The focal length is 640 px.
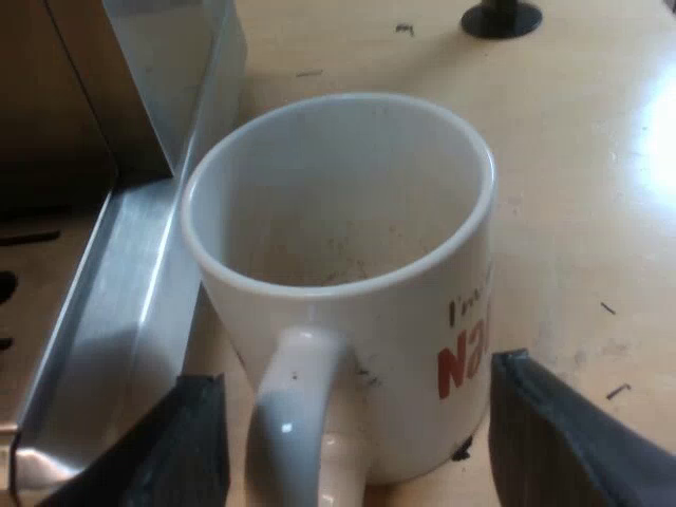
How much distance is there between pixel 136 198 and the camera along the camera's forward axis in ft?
0.78

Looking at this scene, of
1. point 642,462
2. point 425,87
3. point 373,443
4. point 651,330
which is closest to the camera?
point 642,462

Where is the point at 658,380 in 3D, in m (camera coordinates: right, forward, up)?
(0.106, 0.221, -0.039)

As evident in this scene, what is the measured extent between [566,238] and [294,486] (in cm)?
18.5

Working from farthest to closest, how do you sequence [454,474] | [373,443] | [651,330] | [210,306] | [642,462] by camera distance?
[210,306], [651,330], [454,474], [373,443], [642,462]

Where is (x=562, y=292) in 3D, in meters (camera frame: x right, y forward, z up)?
(0.084, 0.253, -0.011)

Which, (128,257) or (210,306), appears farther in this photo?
(210,306)

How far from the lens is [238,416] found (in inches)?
9.09

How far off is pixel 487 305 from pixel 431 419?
36 mm

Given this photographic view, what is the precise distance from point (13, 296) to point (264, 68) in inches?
9.70

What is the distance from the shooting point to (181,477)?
0.304 feet

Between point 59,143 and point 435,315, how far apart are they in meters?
0.16

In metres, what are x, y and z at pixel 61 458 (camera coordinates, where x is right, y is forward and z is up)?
(-0.074, 0.168, -0.050)

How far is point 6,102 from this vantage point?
0.749ft

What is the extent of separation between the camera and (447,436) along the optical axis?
0.20 metres

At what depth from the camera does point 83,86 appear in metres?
0.22

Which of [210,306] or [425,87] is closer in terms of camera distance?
[210,306]

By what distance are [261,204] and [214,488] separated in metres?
0.11

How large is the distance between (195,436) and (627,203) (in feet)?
0.78

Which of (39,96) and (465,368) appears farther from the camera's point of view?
(39,96)

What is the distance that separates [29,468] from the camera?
0.544 feet

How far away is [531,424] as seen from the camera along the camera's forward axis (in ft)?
0.33

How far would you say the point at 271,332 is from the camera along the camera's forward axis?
0.500ft
